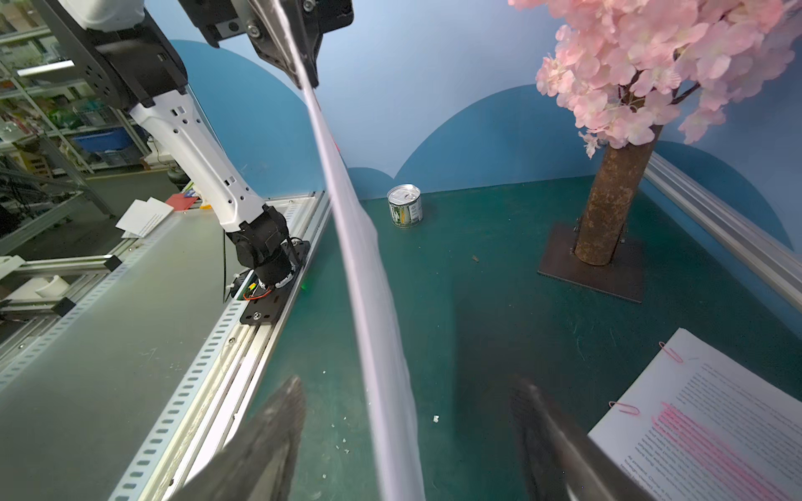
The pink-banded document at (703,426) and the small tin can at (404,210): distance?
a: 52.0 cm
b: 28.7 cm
a

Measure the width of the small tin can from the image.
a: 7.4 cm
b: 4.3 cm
a

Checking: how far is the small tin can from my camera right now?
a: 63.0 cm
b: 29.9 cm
a

